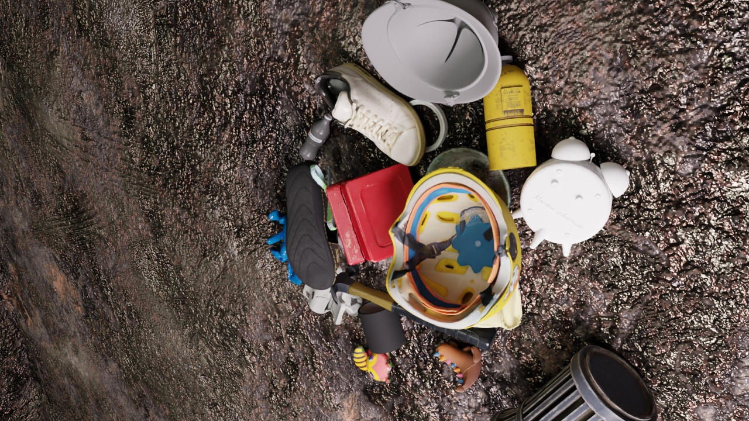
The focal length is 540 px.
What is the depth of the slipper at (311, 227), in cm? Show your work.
Opposite edges: (295, 165), (317, 289)
Actual size across the view ≈ 25.7 cm
Size in the image = √((317 - 295)² + (289 - 165)²) = 126 px
Distance from the camera = focal length · actual size / size in the image = 540 · 25.7 / 126 = 110.1 cm
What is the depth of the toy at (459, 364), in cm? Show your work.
Opposite edges: (455, 343), (455, 390)
Actual size across the view ≈ 8.8 cm
Size in the image = 390 - 343 = 47 px
Distance from the camera = focal length · actual size / size in the image = 540 · 8.8 / 47 = 101.1 cm
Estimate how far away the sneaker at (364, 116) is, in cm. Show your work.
Opposite edges: (322, 73), (425, 151)
Actual size across the view ≈ 22.0 cm
Size in the image = √((425 - 322)² + (151 - 73)²) = 129 px
Distance from the camera = focal length · actual size / size in the image = 540 · 22.0 / 129 = 92.1 cm
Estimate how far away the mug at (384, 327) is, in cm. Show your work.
Opposite edges: (369, 302), (386, 353)
Actual size across the view ≈ 11.0 cm
Size in the image = √((386 - 369)² + (353 - 302)²) = 54 px
Distance from the camera = focal length · actual size / size in the image = 540 · 11.0 / 54 = 110.0 cm
